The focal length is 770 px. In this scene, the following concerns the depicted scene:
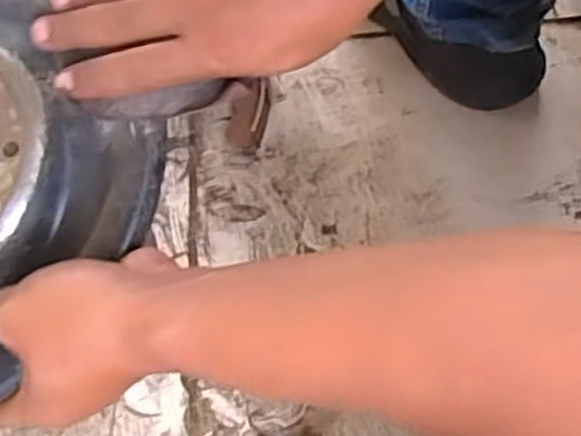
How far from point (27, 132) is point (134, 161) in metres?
0.07

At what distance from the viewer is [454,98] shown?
71.2 cm

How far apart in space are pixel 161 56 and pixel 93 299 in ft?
0.40

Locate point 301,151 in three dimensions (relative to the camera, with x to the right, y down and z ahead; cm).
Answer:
(1.1, -6.2, 71.6)

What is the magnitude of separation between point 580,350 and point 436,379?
4.9 cm

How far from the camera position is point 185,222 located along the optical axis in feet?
2.32

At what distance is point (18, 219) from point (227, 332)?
154mm

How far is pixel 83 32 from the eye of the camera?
1.264ft

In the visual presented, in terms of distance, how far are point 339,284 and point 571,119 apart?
0.49 metres

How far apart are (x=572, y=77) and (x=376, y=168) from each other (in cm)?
20.6

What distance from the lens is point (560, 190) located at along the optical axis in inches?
26.83

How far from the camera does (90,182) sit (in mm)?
411

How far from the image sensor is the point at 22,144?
1.329 ft

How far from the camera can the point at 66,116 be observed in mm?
409

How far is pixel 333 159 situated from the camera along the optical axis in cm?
71.2

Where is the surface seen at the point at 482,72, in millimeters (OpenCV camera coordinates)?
(180, -136, 706)

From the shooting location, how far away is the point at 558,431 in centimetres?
23.5

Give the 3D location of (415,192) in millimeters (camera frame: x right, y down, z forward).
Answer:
(114, -24, 694)
